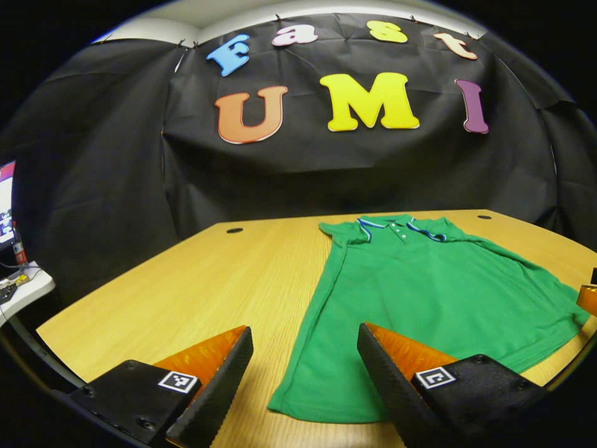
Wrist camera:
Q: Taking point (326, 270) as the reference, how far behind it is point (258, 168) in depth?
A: 42.2 cm.
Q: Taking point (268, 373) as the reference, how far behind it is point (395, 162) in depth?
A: 49.9 cm.
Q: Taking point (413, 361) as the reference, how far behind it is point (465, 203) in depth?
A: 53.6 cm.
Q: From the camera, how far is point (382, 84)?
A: 53.9 cm.
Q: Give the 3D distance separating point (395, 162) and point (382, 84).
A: 37.3 cm.
